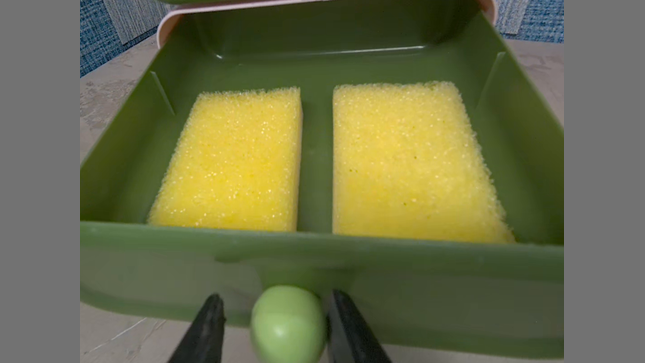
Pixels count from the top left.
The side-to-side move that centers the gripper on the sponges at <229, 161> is 2.7 cm left.
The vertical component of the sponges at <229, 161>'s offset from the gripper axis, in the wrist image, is 0.6 cm up.
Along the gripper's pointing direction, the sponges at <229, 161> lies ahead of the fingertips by 8.2 cm.
